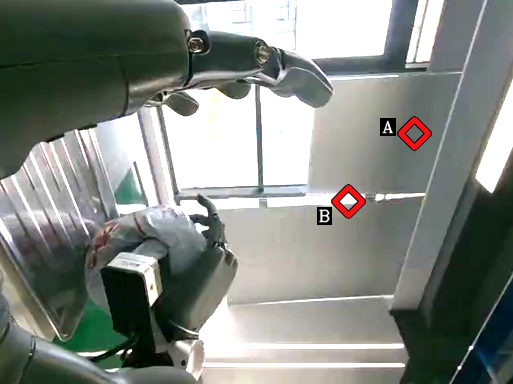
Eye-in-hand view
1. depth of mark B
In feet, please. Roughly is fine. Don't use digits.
Eight feet.
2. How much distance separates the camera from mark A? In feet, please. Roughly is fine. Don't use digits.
Seven feet.
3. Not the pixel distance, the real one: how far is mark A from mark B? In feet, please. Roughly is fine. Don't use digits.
Two feet.
